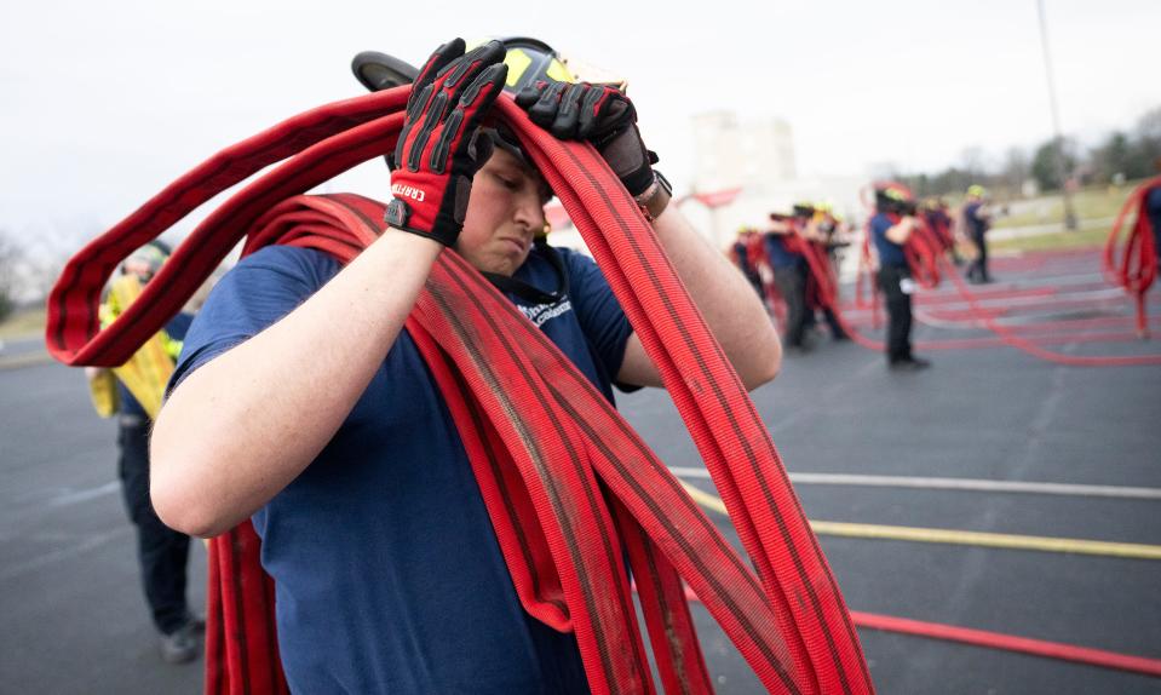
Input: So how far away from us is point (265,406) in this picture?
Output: 1.27 meters.
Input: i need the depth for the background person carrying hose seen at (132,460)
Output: 3.70 meters.
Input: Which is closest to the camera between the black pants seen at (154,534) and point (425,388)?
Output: Point (425,388).
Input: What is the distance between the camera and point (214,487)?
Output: 1.26 meters.
